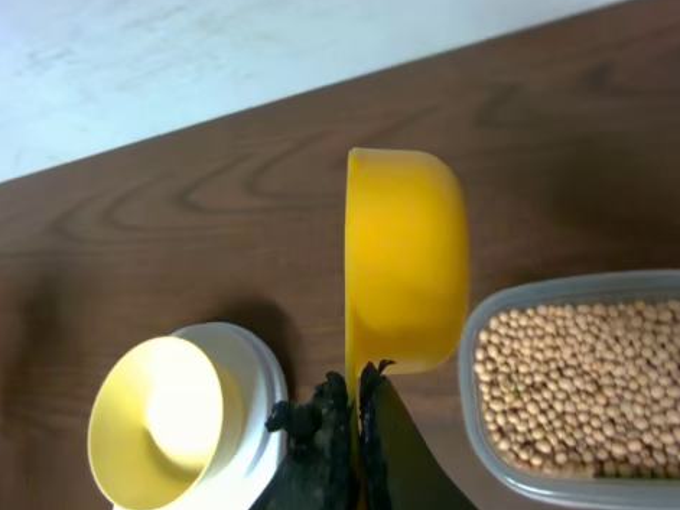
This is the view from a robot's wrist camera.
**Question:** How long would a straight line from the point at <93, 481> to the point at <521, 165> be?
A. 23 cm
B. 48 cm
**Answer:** B.

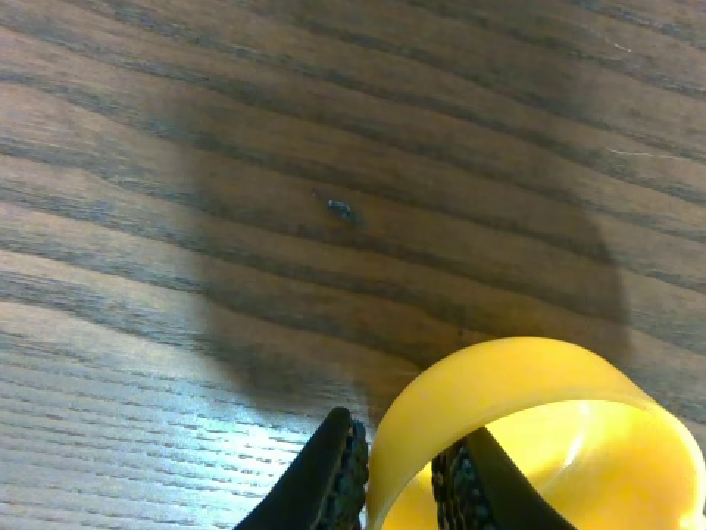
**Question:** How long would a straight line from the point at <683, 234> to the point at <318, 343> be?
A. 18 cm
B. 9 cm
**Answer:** B.

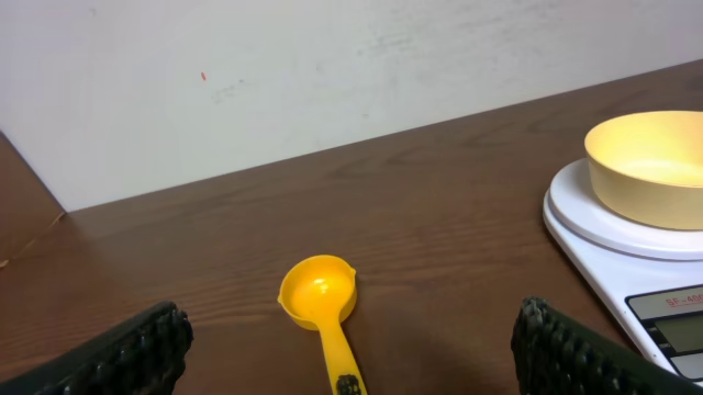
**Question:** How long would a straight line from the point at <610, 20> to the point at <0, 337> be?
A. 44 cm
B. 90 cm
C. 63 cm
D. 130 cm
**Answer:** B.

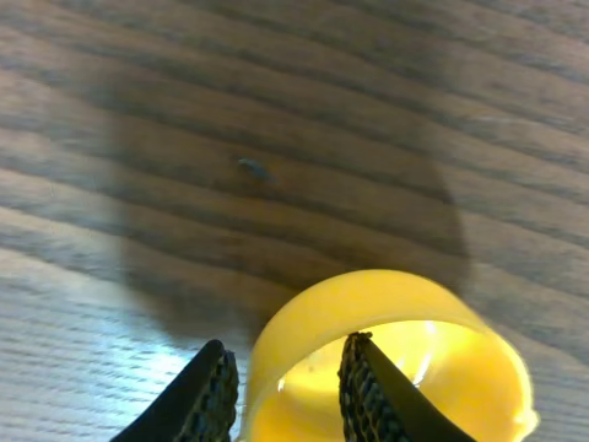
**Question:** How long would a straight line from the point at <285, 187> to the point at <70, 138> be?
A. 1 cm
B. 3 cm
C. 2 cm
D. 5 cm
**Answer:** D.

